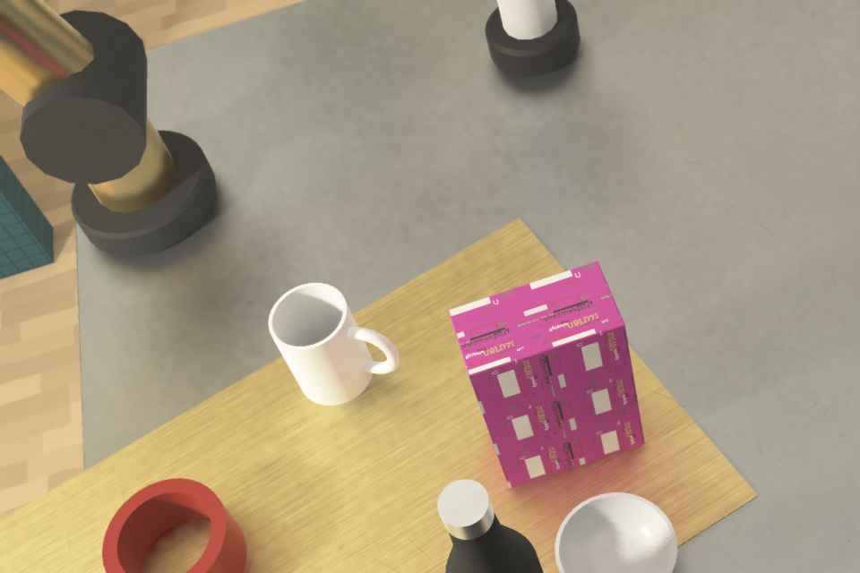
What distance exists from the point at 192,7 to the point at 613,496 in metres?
2.186

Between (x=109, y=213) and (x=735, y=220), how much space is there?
1.921 feet

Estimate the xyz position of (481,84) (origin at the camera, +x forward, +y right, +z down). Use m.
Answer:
(1.251, 0.051, -0.202)

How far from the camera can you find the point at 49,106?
1.063 meters

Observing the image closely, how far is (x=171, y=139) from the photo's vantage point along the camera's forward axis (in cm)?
125.0

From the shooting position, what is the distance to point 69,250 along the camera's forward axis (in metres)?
2.470

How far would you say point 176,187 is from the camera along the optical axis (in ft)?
3.963

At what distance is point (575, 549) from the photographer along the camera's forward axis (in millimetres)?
922

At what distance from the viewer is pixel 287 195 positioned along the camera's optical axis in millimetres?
1218

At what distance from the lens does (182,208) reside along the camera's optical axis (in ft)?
3.911

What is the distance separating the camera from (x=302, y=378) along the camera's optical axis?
1032 mm

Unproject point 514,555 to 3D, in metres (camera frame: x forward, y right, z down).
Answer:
(0.760, 0.051, 0.163)

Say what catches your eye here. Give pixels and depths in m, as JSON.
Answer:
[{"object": "box", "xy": [551, 373], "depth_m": 0.868}]

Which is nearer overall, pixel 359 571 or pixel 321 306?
pixel 359 571

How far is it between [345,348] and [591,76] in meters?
0.402

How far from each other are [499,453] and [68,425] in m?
1.458

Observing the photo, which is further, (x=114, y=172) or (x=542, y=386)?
(x=114, y=172)

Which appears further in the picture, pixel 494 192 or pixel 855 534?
pixel 494 192
